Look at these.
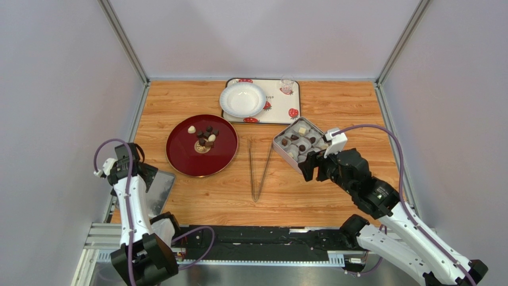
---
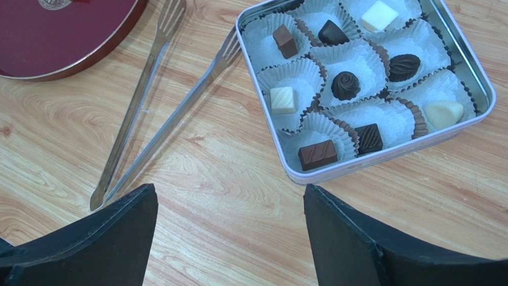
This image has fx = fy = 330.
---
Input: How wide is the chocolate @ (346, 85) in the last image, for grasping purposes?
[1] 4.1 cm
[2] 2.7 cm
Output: [2] 2.7 cm
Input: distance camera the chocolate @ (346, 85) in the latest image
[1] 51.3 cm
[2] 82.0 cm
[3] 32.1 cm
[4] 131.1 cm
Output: [3] 32.1 cm
